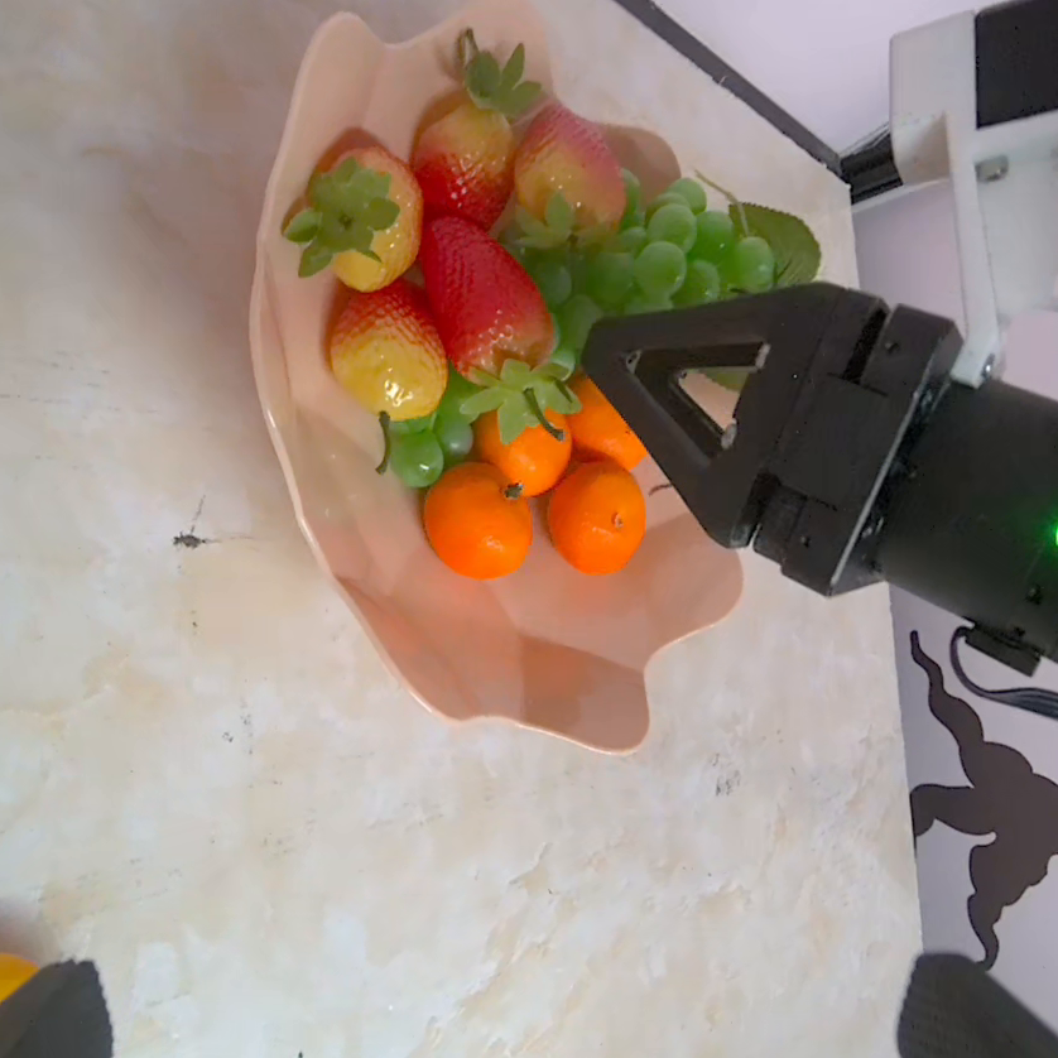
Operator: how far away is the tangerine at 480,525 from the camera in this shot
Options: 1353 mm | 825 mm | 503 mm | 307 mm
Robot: 307 mm
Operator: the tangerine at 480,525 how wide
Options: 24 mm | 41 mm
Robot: 41 mm
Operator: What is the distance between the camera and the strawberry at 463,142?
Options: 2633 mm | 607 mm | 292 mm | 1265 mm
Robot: 292 mm
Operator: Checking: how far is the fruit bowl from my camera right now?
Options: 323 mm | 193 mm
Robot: 323 mm
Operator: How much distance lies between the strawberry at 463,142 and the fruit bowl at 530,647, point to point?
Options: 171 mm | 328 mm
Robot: 171 mm
